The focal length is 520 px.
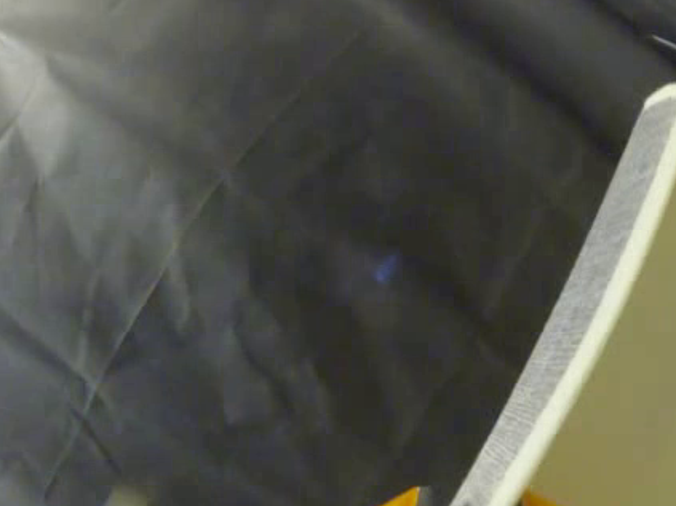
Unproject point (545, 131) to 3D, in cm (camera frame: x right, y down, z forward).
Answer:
(28.8, -20.6, 69.2)

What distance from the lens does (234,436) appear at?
2.062 ft

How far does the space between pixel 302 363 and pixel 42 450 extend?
433 mm

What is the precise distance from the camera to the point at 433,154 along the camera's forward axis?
0.691 metres

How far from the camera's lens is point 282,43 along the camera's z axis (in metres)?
0.720

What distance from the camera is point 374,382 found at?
0.638m

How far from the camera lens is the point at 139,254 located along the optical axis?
26.50 inches

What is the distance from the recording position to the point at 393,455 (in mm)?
620

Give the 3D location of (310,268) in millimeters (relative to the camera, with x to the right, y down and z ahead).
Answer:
(-35, 23, 665)

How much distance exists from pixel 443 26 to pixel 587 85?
0.784 ft

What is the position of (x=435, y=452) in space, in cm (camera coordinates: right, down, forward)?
(11.6, 29.4, 62.0)

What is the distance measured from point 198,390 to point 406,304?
0.978 feet

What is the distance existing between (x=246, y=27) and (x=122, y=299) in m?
0.476

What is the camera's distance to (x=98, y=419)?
63.4 centimetres

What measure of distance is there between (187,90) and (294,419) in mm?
536

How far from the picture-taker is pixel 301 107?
2.308ft

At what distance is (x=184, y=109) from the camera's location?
70.5 cm

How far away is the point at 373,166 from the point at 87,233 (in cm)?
41.1
